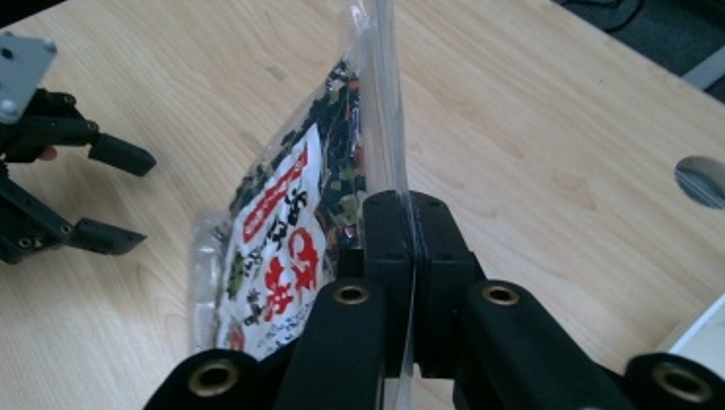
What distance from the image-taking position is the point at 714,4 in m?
1.384

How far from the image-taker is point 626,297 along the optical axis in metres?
0.286

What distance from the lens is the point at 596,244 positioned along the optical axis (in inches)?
12.01

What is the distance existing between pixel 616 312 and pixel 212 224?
28.8cm

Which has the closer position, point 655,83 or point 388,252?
point 388,252

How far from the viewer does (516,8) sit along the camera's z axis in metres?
0.431

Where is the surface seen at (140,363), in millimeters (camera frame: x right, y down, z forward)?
(-141, 101, 266)

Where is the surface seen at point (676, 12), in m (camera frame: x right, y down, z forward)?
(1.010, -0.617, 1.367)

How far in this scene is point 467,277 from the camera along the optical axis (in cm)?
8.1

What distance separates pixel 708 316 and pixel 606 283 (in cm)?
6.9

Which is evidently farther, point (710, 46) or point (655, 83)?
point (710, 46)

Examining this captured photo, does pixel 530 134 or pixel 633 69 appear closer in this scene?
pixel 530 134

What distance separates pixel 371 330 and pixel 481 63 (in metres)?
0.377

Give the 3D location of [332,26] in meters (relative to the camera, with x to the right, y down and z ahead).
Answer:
(-0.030, -0.174, 0.419)

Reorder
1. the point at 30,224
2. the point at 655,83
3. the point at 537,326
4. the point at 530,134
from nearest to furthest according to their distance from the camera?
the point at 537,326 → the point at 30,224 → the point at 530,134 → the point at 655,83

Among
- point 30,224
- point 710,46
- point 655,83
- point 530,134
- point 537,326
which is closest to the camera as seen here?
point 537,326

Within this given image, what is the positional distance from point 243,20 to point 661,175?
0.398 metres

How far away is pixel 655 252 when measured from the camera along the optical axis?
302 mm

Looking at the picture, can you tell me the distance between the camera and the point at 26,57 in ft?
0.696

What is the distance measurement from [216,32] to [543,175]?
0.330m

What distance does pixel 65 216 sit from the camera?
31.9 centimetres

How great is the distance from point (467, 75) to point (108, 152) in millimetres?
298

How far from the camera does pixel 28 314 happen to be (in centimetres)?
28.2
